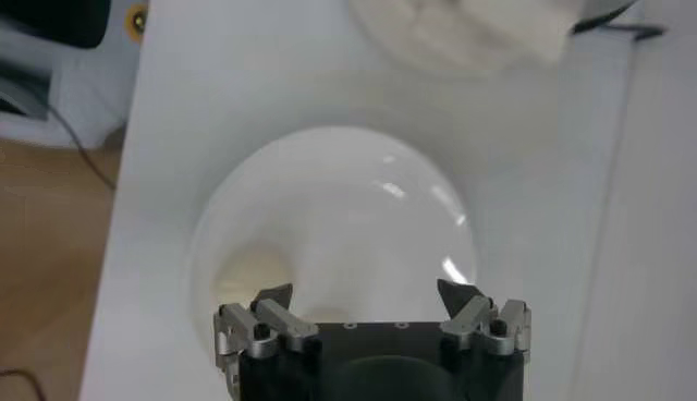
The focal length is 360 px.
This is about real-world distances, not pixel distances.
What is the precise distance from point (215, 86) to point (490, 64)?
1.046 ft

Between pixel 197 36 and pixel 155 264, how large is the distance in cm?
23.0

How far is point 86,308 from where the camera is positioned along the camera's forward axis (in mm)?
1057

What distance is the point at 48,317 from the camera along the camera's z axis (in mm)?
1034

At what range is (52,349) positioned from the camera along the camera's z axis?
3.415 feet

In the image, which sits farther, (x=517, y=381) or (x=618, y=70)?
(x=618, y=70)

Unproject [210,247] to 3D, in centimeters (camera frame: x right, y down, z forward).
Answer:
(-14.0, 4.0, 35.6)

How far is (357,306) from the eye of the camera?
15.92 inches

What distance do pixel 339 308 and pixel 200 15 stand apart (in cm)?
33.5

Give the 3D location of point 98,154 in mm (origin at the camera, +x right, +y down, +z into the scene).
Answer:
(-720, -151, 1013)

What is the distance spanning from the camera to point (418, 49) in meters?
0.407

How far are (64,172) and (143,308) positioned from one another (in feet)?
3.064

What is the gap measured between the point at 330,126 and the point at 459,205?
16.7 centimetres

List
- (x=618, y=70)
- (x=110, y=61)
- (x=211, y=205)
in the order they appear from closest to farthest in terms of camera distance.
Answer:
1. (x=211, y=205)
2. (x=618, y=70)
3. (x=110, y=61)

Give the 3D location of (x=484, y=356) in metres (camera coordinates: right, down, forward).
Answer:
(0.054, 0.061, 0.146)

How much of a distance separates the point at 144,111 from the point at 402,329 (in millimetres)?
327

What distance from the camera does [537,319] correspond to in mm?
471

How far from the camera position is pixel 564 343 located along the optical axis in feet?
1.585

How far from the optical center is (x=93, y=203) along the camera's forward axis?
1045 mm

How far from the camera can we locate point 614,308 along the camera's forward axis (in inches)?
19.56

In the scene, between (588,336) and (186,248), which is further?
(588,336)

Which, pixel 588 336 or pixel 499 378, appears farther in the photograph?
pixel 588 336

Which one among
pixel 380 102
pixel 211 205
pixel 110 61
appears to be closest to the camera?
pixel 211 205
